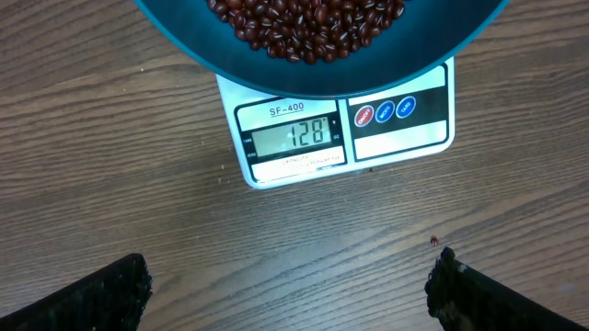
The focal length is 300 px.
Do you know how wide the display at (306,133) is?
17 millimeters.
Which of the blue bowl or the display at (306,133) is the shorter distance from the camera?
The blue bowl.
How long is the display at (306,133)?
52 millimeters.
